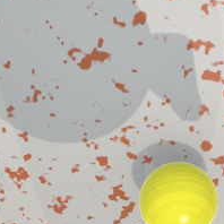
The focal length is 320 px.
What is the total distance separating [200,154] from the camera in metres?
0.162

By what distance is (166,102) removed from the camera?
15.2cm

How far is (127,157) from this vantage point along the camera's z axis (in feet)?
0.552

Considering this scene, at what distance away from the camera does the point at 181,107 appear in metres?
0.152

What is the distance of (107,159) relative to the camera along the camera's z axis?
0.170m

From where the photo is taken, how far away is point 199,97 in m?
0.149
